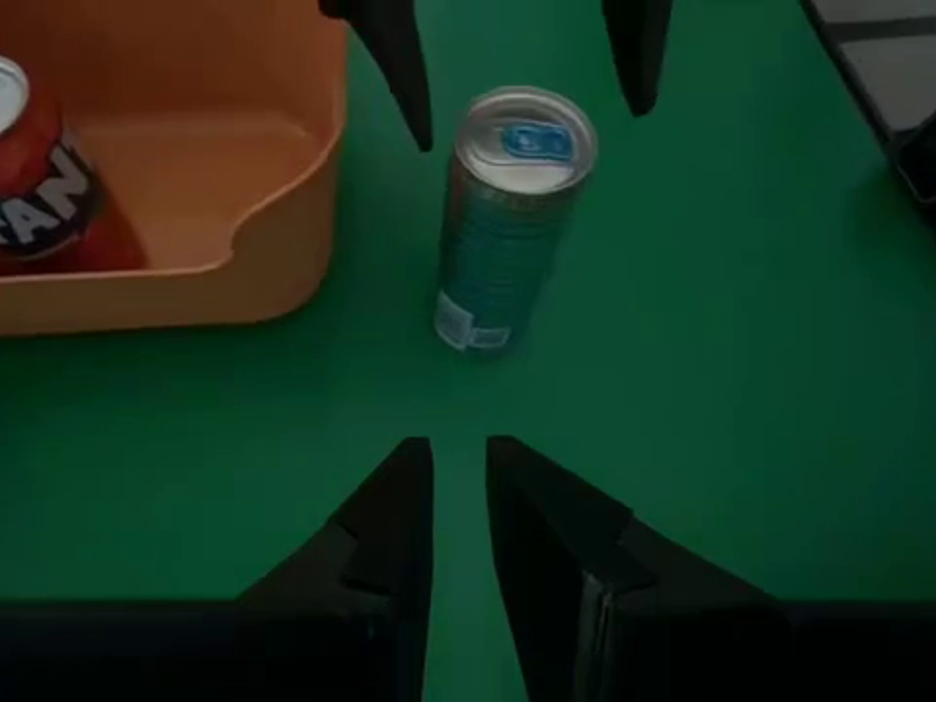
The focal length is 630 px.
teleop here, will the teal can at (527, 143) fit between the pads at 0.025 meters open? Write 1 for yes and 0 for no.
0
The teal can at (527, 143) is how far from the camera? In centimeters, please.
Somewhere near 23.4 centimeters.
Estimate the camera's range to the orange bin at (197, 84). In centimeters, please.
38.6 centimeters or so.
